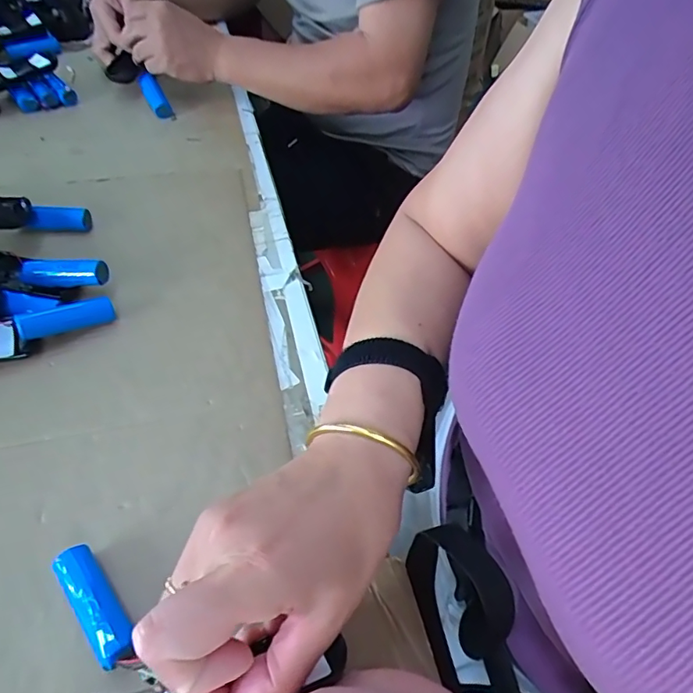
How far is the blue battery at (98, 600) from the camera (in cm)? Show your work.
Edges: (68, 548), (122, 658)
Real span ≈ 7.2 cm
Apparent span = √((122 − 68)² + (658 − 548)²) = 123 px
Focal length ≈ 500 px
Distance from the camera = focal length × real span / apparent span = 500 × 7.2 / 123 = 29.3 cm
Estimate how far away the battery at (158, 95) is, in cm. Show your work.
Edges: (142, 72), (167, 118)
Real span ≈ 7.1 cm
Apparent span = √((167 − 142)² + (118 − 72)²) = 52 px
Distance from the camera = focal length × real span / apparent span = 500 × 7.1 / 52 = 68.3 cm
